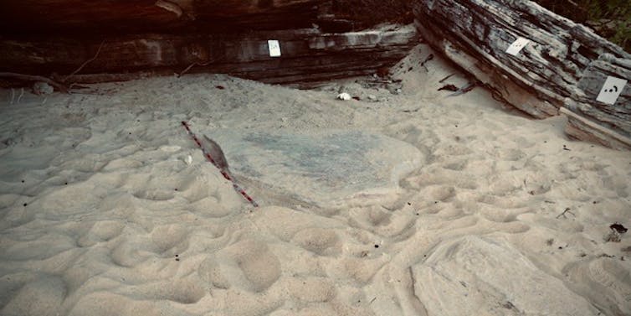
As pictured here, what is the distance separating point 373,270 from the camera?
2197 mm

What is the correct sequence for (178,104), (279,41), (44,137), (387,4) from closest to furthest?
(44,137)
(178,104)
(279,41)
(387,4)

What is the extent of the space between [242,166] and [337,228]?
106 cm

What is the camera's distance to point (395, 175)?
3225mm

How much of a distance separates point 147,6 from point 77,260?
310cm

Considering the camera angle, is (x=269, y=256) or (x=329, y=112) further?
(x=329, y=112)

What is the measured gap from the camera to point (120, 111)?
4.18m

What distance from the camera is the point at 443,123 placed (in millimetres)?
4352

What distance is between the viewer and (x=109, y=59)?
4.87 m

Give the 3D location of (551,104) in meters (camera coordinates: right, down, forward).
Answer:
(2.56, -0.58, 4.31)

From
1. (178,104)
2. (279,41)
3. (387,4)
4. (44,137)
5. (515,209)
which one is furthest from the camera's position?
(387,4)

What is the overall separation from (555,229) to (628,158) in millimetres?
1450

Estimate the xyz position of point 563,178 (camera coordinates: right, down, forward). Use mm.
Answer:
(1954, 158, 3127)

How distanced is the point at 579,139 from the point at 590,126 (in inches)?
6.0

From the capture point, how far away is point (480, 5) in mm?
5008

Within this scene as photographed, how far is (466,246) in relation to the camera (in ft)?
7.73

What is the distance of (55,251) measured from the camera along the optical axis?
6.88 ft

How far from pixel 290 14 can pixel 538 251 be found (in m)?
4.13

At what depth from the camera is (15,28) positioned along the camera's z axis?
4.31 metres

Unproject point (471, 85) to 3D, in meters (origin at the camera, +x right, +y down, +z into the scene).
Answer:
(2.13, -0.99, 5.42)

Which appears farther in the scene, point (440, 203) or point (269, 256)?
point (440, 203)

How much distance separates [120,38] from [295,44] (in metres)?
2.26

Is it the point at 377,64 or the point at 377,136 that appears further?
the point at 377,64
